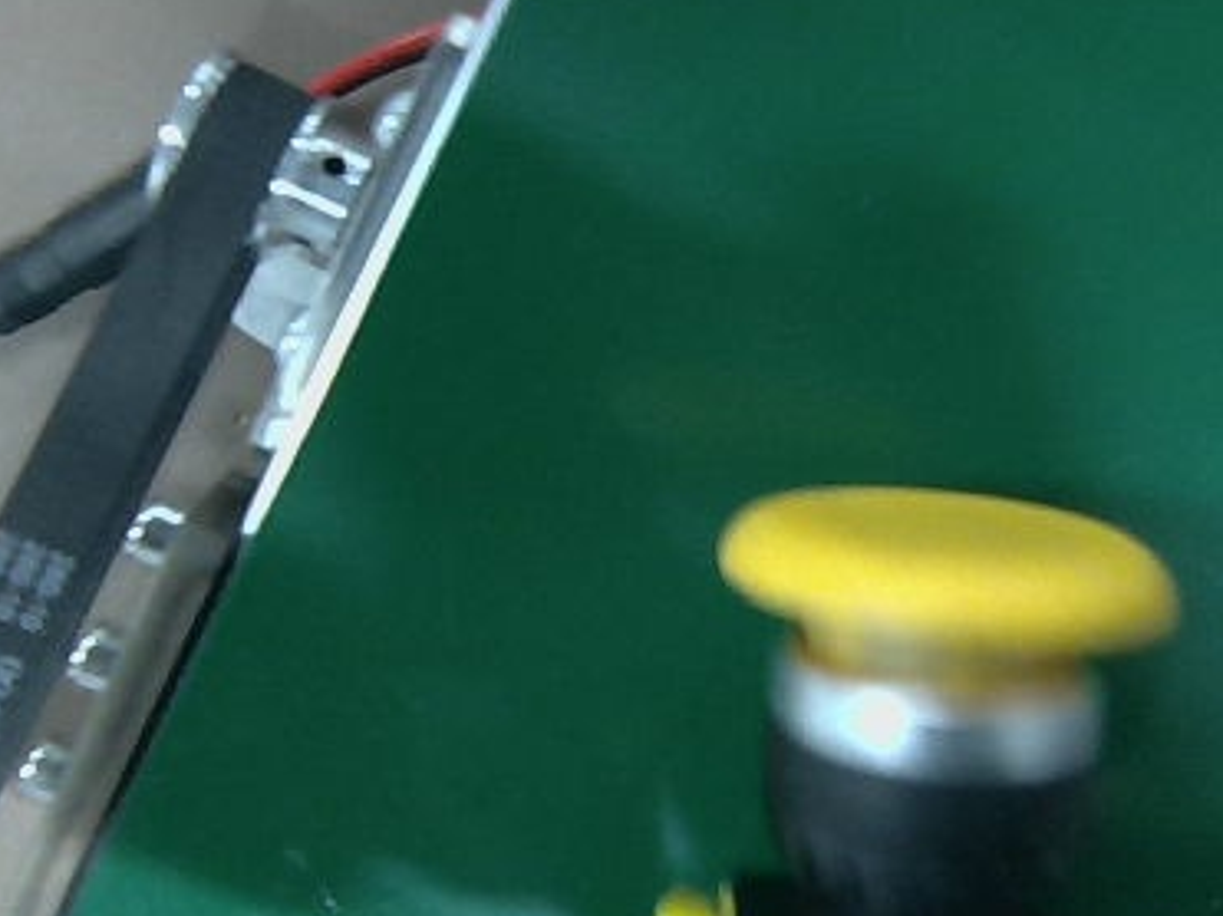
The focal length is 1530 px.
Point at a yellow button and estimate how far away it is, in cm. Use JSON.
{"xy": [967, 578], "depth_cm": 14.1}
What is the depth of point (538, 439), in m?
0.15
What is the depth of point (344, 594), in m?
0.15
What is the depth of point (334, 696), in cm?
15.6
